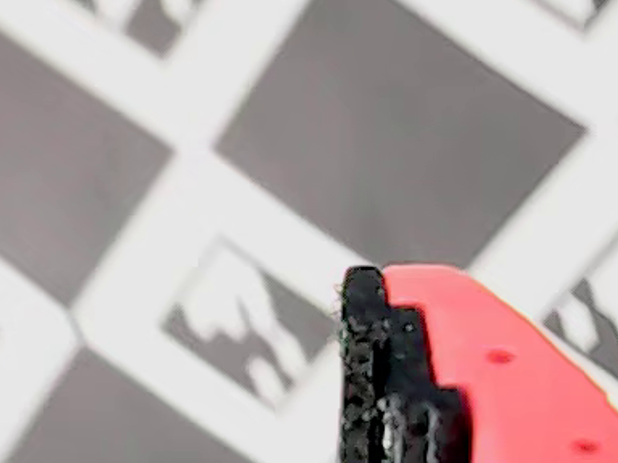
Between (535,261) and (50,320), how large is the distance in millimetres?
149

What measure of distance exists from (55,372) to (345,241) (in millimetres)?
112

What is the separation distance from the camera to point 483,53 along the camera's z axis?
0.769 ft

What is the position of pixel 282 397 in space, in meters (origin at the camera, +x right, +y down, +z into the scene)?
(-0.007, 0.046, 0.291)

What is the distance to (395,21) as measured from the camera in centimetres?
24.0

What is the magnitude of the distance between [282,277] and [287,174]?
0.029 meters

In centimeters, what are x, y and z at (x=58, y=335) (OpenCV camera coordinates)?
(-7.5, 3.1, 31.7)

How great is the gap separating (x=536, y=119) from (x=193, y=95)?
8.7 cm

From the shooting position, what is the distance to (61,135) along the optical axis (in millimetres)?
290

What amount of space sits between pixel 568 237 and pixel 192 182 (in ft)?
0.323

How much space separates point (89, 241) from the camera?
0.299 metres

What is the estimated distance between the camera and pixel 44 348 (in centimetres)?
32.1

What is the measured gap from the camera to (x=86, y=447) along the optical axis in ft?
1.082

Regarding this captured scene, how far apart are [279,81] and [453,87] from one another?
0.044m

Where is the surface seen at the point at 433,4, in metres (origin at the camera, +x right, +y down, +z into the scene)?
(0.028, -0.051, 0.235)

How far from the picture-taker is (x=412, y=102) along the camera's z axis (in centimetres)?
24.5

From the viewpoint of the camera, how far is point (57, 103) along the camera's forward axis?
0.286 m

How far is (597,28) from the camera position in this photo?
0.728ft
